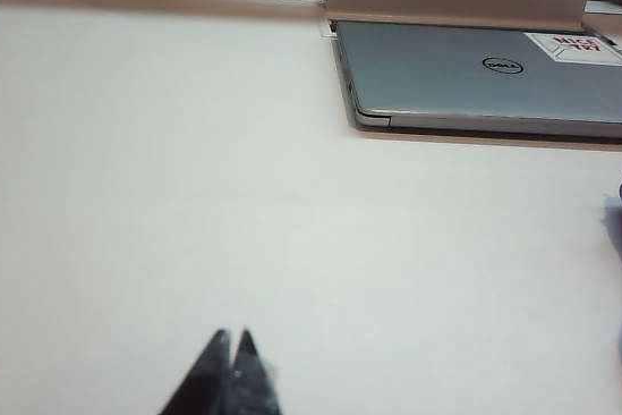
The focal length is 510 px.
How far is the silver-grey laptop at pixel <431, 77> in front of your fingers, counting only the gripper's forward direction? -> 40.6 cm or so.
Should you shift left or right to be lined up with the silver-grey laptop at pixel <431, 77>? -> My answer: right.
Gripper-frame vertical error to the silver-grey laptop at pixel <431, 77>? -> It's 10.6 cm down.
